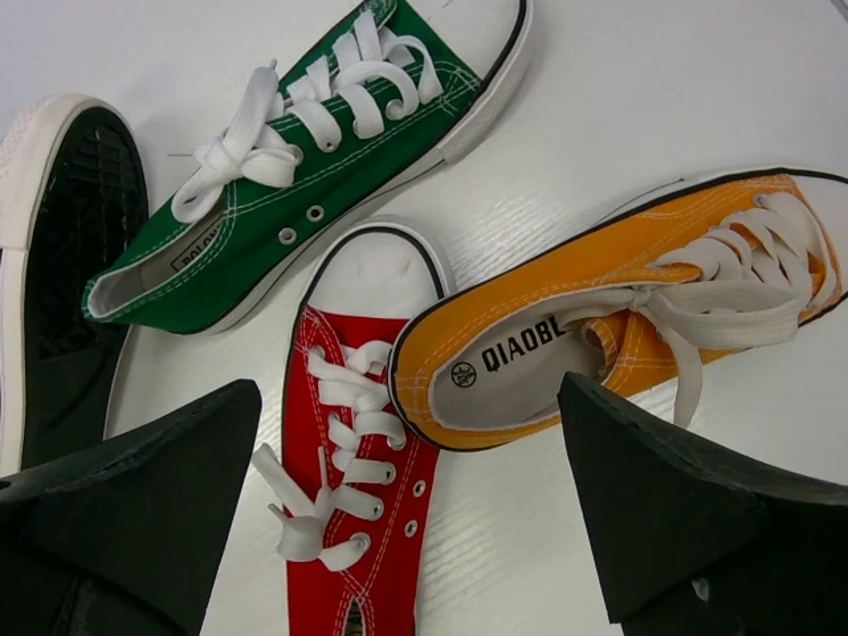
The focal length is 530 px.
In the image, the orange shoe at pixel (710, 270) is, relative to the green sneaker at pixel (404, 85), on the right.
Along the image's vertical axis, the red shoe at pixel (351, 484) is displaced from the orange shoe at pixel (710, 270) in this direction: down.
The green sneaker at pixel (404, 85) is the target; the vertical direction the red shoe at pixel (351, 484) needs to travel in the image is up.
